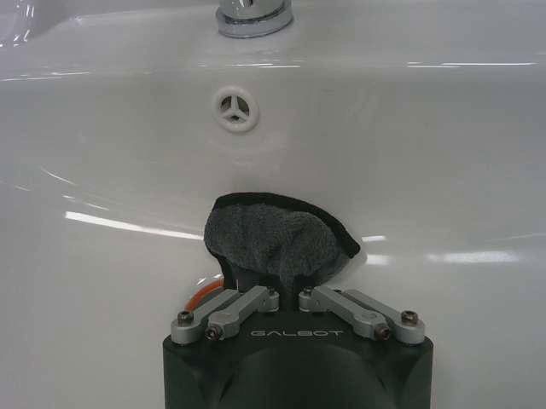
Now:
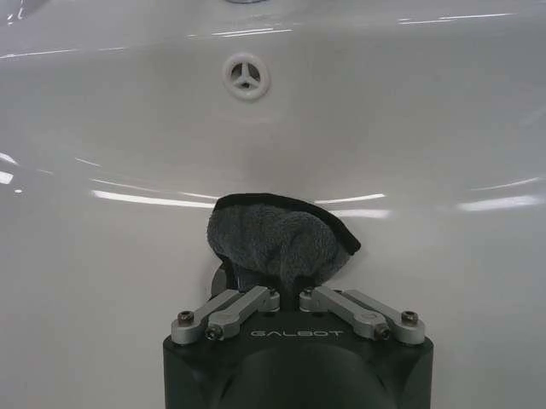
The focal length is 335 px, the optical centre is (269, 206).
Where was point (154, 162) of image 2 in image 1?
[142, 188]
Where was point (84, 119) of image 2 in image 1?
[75, 141]
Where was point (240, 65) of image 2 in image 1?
[229, 98]
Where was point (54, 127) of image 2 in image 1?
[46, 146]
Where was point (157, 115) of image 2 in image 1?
[146, 141]
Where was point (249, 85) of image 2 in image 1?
[238, 118]
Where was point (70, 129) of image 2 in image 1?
[62, 150]
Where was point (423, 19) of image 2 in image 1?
[416, 63]
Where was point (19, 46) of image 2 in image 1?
[19, 66]
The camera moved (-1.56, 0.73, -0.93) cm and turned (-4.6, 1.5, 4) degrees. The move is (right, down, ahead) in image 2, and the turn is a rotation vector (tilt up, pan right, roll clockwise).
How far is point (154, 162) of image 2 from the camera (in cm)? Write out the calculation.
Match in image 1: (142, 188)
Lens distortion: small
Corrected for the turn = (142, 188) rotated by (4.6, -1.5, -4) degrees = (129, 170)
Disparity in x = 129 - 154 = -25 px
Pixels from centre = 129 - 269 = -140 px
Depth = (focal length * move right - pixels from centre * move ahead) / disparity = (335 * (-1.56) - (-140) * (-0.93)) / (-25) = (-522.6 - 130.2) / (-25) = -652.8 / (-25) = 26.1 cm
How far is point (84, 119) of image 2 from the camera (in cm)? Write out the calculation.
Match in image 1: (75, 141)
Lens distortion: small
Corrected for the turn = (75, 141) rotated by (4.6, -1.5, -4) degrees = (54, 126)
Disparity in x = 54 - 84 = -30 px
Pixels from centre = 54 - 269 = -215 px
Depth = (focal length * move right - pixels from centre * move ahead) / disparity = (335 * (-1.56) - (-215) * (-0.93)) / (-30) = (-522.6 - 199.95) / (-30) = -722.55 / (-30) = 24.1 cm
